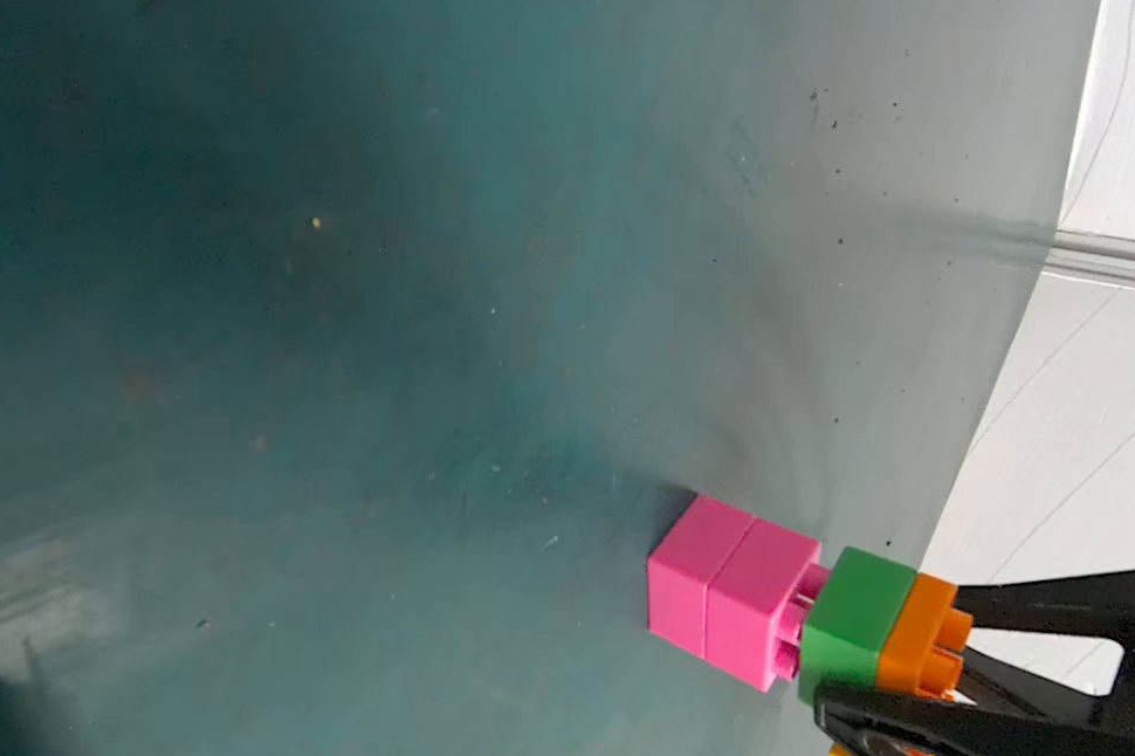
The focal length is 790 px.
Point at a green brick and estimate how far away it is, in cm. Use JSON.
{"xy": [869, 584], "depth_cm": 20.7}
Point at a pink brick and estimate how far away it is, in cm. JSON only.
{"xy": [706, 536], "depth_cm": 22.1}
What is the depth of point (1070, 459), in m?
0.71
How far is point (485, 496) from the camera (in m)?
0.15
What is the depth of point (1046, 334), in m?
0.75
